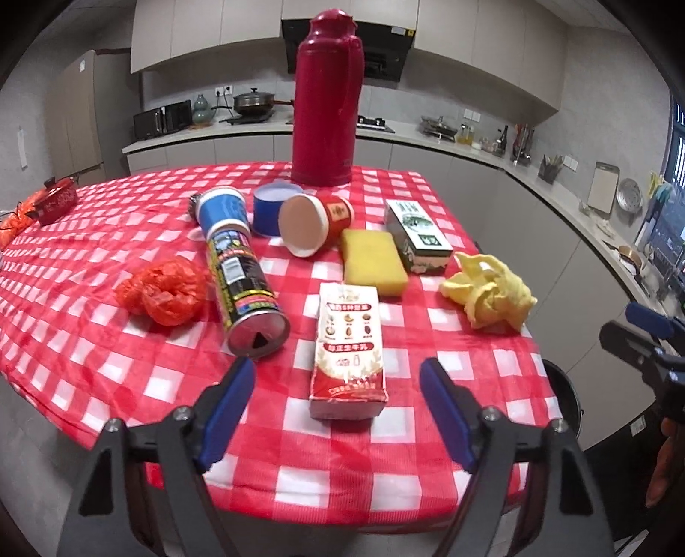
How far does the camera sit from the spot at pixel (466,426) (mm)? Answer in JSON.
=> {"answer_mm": 62}
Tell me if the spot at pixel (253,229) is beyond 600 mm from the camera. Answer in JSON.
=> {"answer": false}
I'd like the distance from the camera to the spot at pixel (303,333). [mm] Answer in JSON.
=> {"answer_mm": 233}
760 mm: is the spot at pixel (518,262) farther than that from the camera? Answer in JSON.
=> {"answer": true}
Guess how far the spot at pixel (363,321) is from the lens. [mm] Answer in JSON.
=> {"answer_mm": 206}
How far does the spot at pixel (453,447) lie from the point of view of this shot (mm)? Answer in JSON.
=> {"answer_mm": 65}
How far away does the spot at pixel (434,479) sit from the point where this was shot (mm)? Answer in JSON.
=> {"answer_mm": 141}
